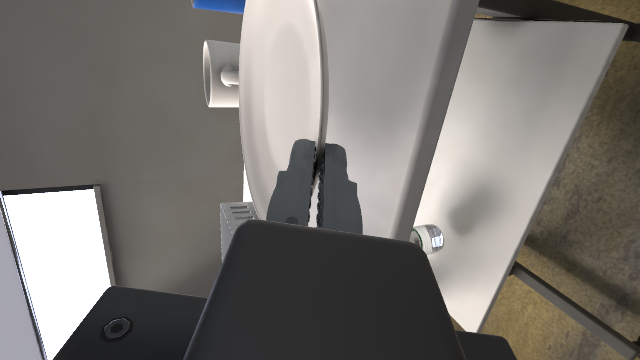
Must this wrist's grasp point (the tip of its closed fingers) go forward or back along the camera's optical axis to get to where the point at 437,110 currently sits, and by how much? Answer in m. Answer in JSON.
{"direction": "forward", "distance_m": 0.028}

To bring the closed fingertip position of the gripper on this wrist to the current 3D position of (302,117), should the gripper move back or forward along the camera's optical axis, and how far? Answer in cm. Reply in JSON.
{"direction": "forward", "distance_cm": 3.4}

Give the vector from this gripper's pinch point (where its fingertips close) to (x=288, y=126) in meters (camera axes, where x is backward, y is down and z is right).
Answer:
(-0.060, -0.026, -0.022)

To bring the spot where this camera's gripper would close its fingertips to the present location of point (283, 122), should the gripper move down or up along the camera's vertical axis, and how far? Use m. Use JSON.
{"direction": "up", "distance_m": 0.031}

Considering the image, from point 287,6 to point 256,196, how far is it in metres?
0.155

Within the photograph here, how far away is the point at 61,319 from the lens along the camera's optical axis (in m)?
1.278

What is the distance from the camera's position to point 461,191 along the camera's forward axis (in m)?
0.614

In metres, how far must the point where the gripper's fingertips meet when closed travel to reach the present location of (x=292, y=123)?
0.061

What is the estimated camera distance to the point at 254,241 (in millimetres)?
46

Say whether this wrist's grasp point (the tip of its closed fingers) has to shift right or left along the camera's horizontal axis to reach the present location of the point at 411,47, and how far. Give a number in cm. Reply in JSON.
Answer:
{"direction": "right", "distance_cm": 5.9}

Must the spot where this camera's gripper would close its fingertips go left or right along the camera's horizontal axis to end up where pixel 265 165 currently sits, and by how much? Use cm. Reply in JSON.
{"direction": "left", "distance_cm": 4.8}

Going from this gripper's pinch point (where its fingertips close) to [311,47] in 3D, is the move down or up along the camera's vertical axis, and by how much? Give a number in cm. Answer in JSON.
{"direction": "up", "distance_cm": 6.1}

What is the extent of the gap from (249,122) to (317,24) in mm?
184

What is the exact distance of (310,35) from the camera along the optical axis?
175mm

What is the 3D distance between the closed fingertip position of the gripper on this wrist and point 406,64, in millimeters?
93

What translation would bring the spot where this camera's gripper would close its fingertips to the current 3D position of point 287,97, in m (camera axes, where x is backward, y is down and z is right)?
(-0.057, -0.046, -0.022)

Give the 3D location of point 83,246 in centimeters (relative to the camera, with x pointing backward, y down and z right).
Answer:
(-122.6, 26.0, -92.4)

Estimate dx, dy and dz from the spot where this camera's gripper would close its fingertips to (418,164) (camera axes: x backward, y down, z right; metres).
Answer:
(-0.042, 0.003, 0.067)

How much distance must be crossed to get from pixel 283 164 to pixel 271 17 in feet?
0.368

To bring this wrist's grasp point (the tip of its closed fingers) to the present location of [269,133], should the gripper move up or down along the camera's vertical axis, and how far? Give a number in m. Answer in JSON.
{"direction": "up", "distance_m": 0.028}
